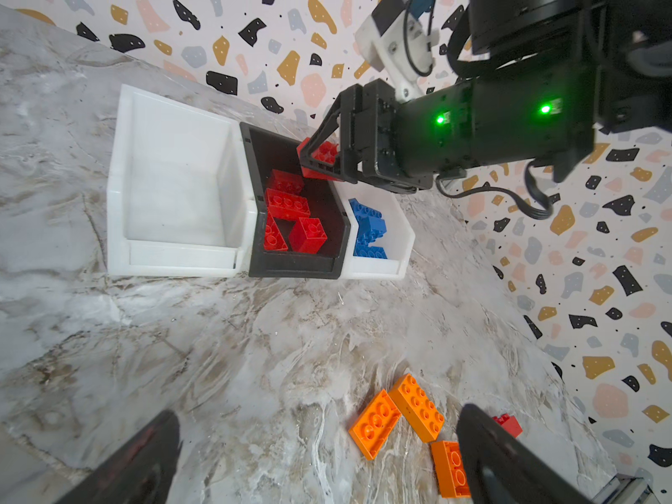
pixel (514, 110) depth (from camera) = 0.18 metres.
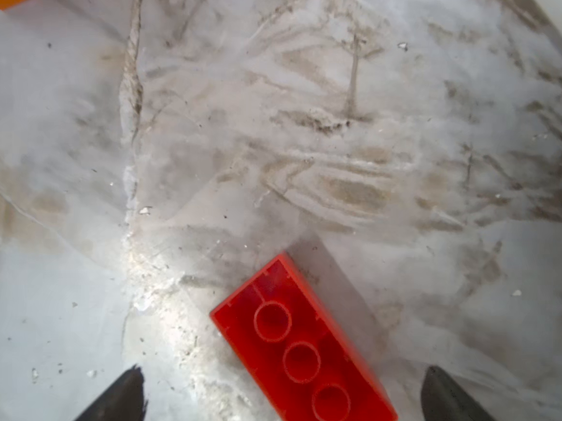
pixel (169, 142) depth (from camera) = 0.14 metres.
